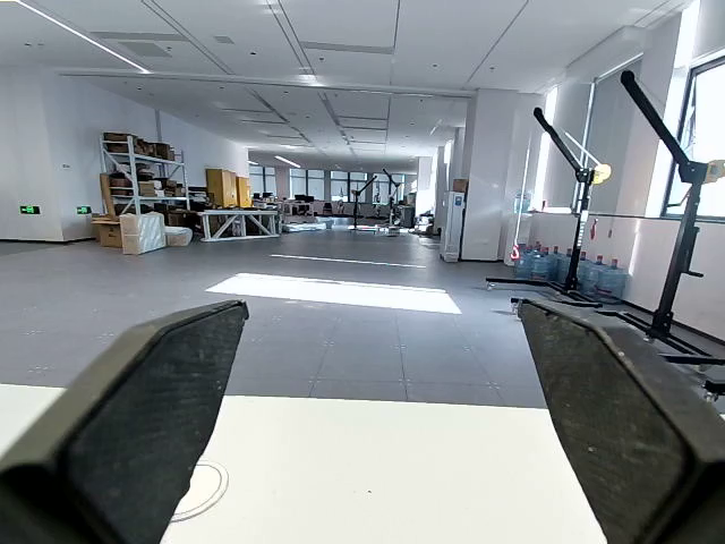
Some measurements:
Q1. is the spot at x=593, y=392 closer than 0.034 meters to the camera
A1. no

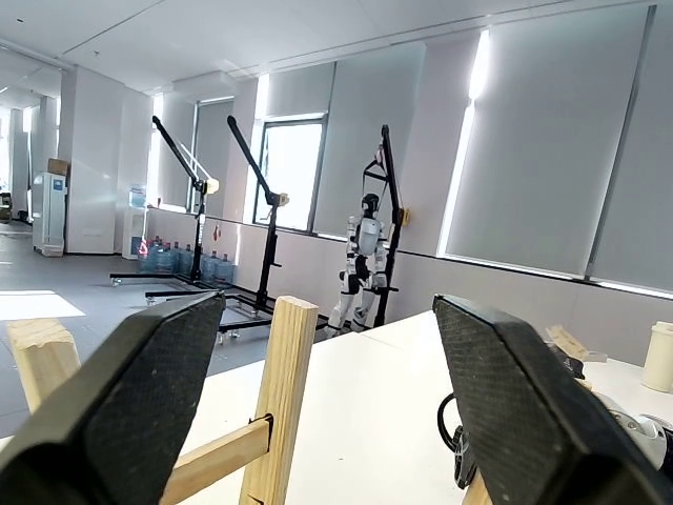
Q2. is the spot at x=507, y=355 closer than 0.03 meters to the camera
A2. no

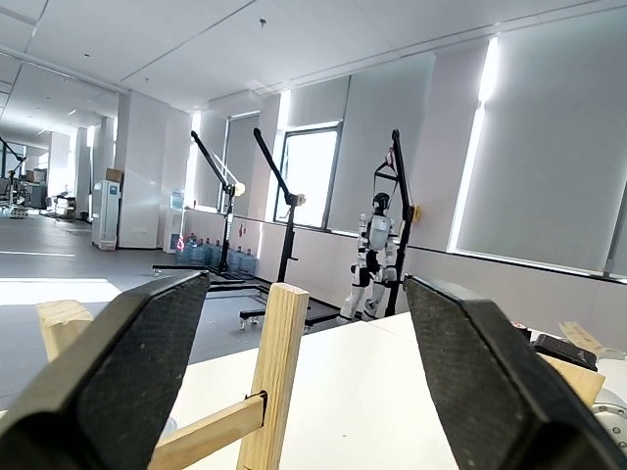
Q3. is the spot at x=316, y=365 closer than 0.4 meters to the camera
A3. no

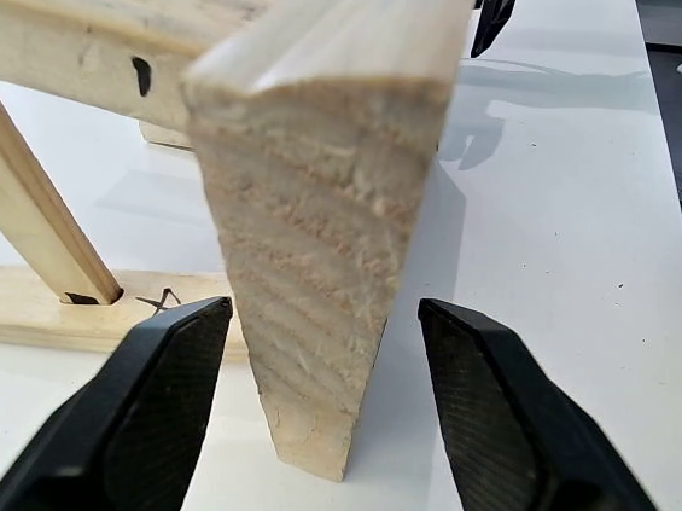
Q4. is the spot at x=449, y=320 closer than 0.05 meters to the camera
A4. no

